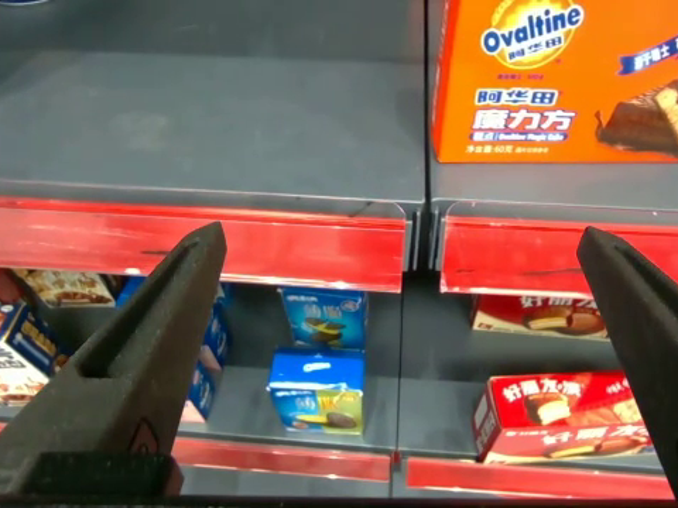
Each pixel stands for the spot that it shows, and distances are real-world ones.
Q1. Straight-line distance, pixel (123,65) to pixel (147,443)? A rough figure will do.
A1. 13 in

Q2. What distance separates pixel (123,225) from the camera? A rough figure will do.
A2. 10 in

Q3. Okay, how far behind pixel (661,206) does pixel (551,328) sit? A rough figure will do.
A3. 16 in

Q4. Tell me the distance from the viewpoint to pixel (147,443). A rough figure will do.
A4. 3 in

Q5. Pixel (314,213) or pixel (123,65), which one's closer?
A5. pixel (314,213)

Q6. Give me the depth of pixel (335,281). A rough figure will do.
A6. 10 in

